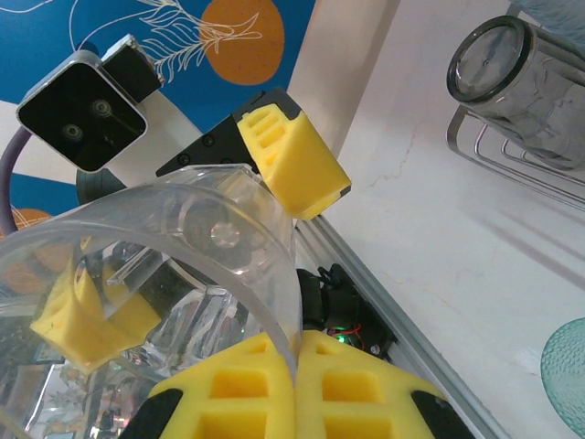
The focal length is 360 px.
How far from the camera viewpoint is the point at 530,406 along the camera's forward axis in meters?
0.330

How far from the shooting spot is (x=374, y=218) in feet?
1.963

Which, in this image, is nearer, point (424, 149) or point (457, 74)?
point (457, 74)

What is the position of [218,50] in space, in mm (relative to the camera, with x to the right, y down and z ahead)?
(-133, -308, 653)

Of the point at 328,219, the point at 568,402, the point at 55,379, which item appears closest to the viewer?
the point at 55,379

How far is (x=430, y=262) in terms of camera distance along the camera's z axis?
0.471 metres

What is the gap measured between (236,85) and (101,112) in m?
0.559

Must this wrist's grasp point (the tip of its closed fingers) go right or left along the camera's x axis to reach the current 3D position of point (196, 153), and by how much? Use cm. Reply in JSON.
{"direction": "left", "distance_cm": 4.9}

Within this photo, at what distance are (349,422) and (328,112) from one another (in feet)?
2.497

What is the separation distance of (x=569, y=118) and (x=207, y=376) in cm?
30.5

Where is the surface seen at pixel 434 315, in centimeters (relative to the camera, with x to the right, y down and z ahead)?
(18.0, 12.0, 44.8)

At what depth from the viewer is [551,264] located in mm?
336

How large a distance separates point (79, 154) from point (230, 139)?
0.243 feet

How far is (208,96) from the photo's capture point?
26.78 inches

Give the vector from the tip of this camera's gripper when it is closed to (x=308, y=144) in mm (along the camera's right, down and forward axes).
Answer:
(5, -60, 31)

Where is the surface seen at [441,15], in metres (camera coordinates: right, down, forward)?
(0.226, -0.307, 0.535)

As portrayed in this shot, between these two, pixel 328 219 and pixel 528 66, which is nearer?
pixel 528 66

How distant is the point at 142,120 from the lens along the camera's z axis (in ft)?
0.581

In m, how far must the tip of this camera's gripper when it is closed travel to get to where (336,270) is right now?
0.567

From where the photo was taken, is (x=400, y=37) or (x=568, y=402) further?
(x=400, y=37)

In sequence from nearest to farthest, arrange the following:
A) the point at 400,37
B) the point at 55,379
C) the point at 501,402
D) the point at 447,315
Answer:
the point at 55,379, the point at 501,402, the point at 447,315, the point at 400,37

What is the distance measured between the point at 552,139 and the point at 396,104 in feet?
1.160

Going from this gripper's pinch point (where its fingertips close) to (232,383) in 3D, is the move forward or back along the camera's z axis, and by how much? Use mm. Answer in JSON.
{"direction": "back", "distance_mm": 22}

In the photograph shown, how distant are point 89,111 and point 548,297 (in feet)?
1.294

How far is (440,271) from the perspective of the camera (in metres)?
0.454

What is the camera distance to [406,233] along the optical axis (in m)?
0.521

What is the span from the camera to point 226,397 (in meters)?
0.071
